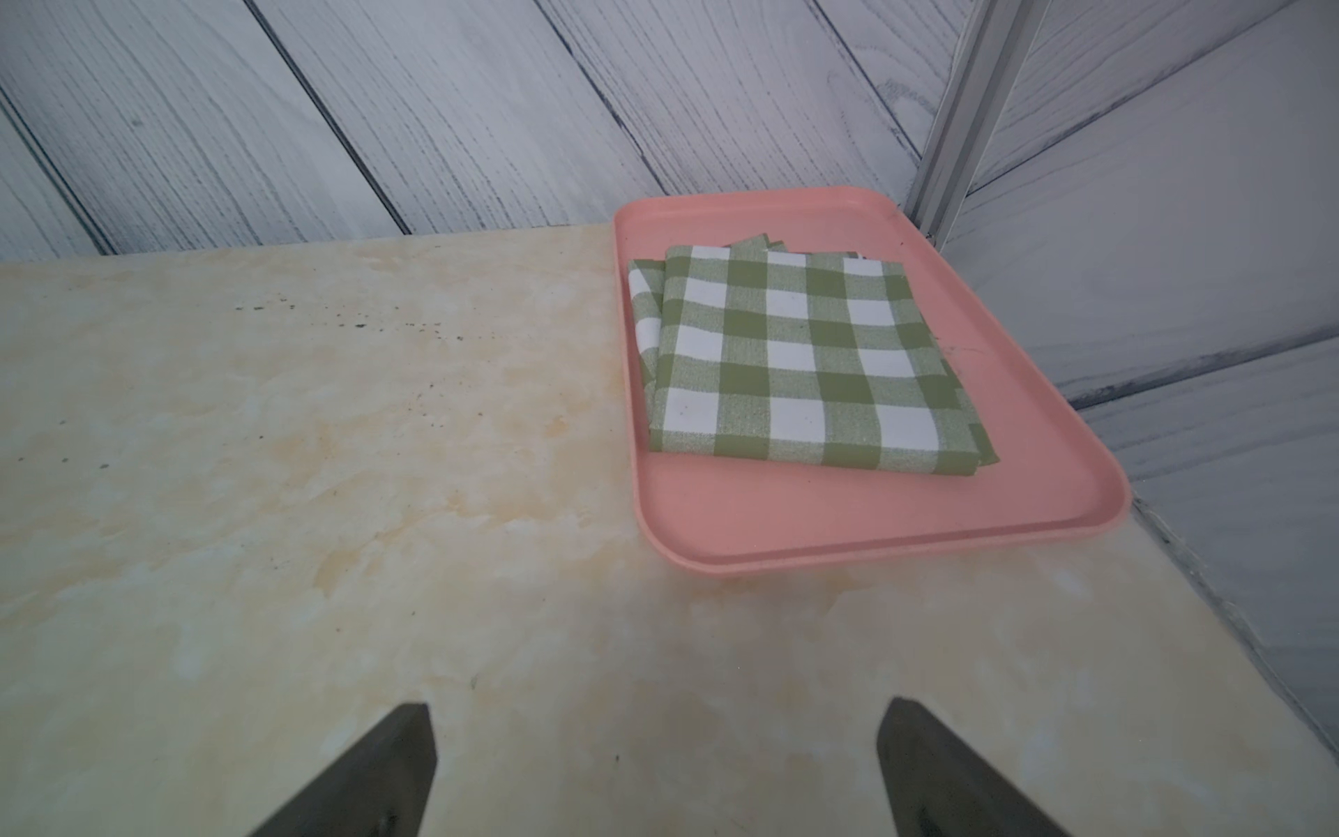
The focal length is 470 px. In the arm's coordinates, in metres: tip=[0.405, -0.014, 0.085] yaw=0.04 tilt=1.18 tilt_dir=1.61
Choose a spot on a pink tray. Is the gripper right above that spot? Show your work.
Pink tray: at (855, 520)
Spot straight below the gripper: (666, 774)
Offset right in the image ≈ 0.080 m
Offset up in the image ≈ 0.084 m
Image right, in the arm's axes = (cos(yaw), sin(yaw)) = (cos(0.04), sin(0.04)) = (0.999, 0.040)
Image up, in the arm's axes = (-sin(yaw), cos(yaw)) = (-0.040, 0.999)
Move = offset right · image right + offset up · image up = 0.080 · (0.999, 0.040) + 0.084 · (-0.040, 0.999) = (0.077, 0.087) m
Goal = tip + move = (0.405, -0.014) + (0.077, 0.087) = (0.482, 0.073) m
Distance to move = √(0.077² + 0.087²) = 0.116 m
Lined up (within 0.02 m)? 0.116 ≥ 0.02, so no
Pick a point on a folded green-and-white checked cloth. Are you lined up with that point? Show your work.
Folded green-and-white checked cloth: at (803, 362)
Spot straight below the gripper: (666, 774)
Offset right in the image ≈ 0.071 m
Offset up in the image ≈ 0.163 m
Image right, in the arm's axes = (cos(yaw), sin(yaw)) = (cos(0.04), sin(0.04)) = (0.999, 0.040)
Image up, in the arm's axes = (-sin(yaw), cos(yaw)) = (-0.040, 0.999)
Move = offset right · image right + offset up · image up = 0.071 · (0.999, 0.040) + 0.163 · (-0.040, 0.999) = (0.064, 0.166) m
Goal = tip + move = (0.405, -0.014) + (0.064, 0.166) = (0.469, 0.152) m
Distance to move = √(0.064² + 0.166²) = 0.178 m
Lined up (within 0.02 m)? 0.178 ≥ 0.02, so no
